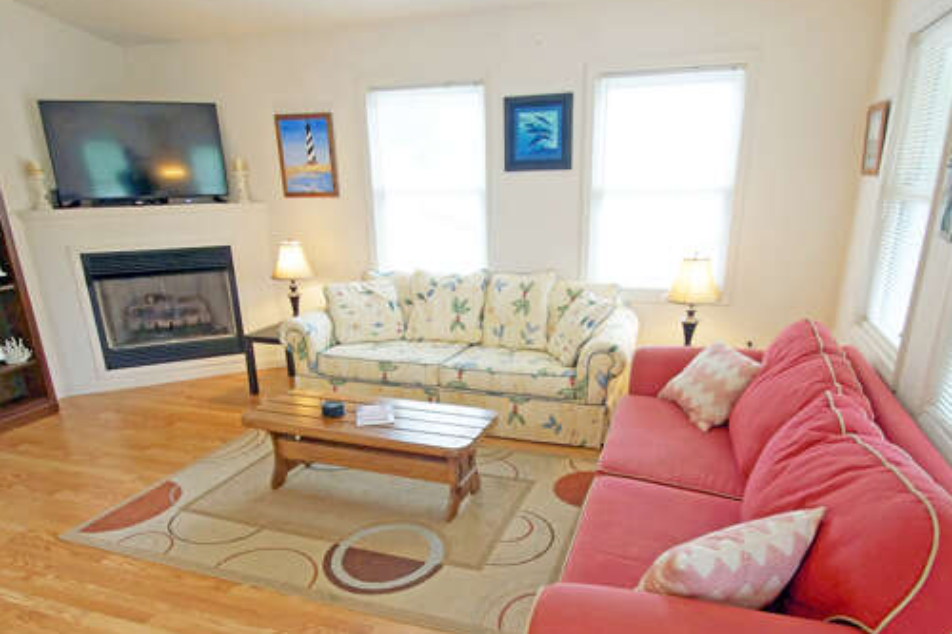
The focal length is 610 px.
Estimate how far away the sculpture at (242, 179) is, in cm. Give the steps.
Edge pixels: (237, 154), (242, 203)
Actual span ≈ 38.0 cm
Span in the image = √((242 − 237)² + (203 − 154)²) = 49 px
Depth = focal length × actual span ÷ span in the image = 610 × 38.0 ÷ 49 = 473.1 cm
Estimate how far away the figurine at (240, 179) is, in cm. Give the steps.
Edge pixels: (237, 154), (242, 203)
Actual span ≈ 38.0 cm
Span in the image = √((242 − 237)² + (203 − 154)²) = 49 px
Depth = focal length × actual span ÷ span in the image = 610 × 38.0 ÷ 49 = 473.1 cm
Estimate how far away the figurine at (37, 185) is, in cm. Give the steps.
Edge pixels: (31, 160), (43, 210)
Actual span ≈ 35.2 cm
Span in the image = √((43 − 31)² + (210 − 160)²) = 51 px
Depth = focal length × actual span ÷ span in the image = 610 × 35.2 ÷ 51 = 421.0 cm
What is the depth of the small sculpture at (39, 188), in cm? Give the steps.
Edge pixels: (31, 160), (43, 210)
Actual span ≈ 35.2 cm
Span in the image = √((43 − 31)² + (210 − 160)²) = 51 px
Depth = focal length × actual span ÷ span in the image = 610 × 35.2 ÷ 51 = 421.0 cm
